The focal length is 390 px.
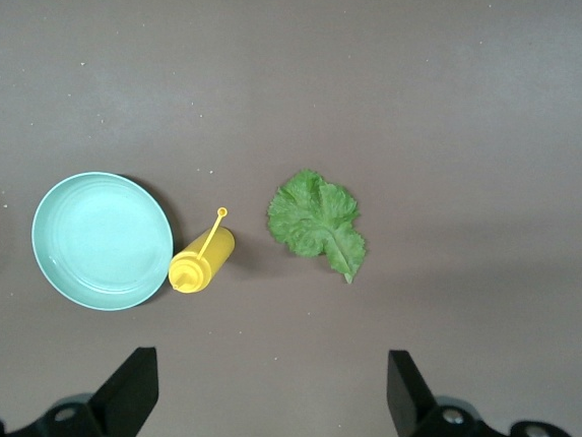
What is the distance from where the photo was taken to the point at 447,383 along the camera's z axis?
0.590 m

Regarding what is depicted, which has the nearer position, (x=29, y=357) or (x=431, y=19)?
(x=431, y=19)

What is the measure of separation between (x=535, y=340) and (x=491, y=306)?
0.089 meters

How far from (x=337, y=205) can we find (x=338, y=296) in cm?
13.8

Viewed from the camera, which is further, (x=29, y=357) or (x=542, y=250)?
(x=29, y=357)

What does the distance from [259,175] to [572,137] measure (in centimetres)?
42.9

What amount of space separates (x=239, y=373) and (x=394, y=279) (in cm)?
27.6

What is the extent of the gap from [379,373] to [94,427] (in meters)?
0.551

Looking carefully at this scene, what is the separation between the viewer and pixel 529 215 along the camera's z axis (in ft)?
1.766

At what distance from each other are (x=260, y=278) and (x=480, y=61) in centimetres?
42.3

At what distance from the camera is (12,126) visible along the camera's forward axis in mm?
554

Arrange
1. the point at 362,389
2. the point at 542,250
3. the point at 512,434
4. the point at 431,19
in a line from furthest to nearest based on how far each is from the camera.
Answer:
the point at 362,389 → the point at 542,250 → the point at 431,19 → the point at 512,434

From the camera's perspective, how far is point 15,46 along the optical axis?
534 mm

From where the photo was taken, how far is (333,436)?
617 mm

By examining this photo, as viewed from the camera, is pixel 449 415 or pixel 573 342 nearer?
pixel 449 415

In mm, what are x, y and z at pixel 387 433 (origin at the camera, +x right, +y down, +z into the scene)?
(152, 338, 611)

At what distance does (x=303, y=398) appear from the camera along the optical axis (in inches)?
23.93

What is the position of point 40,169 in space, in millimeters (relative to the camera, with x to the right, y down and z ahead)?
(-356, -70, 563)

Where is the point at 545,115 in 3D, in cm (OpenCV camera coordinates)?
(34.3, -13.9, 51.4)

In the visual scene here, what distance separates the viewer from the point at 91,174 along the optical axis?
1.761 feet

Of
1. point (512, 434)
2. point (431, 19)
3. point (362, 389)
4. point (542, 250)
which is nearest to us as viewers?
point (512, 434)

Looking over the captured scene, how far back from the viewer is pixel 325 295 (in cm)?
57.5

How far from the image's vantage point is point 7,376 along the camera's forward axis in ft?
2.055
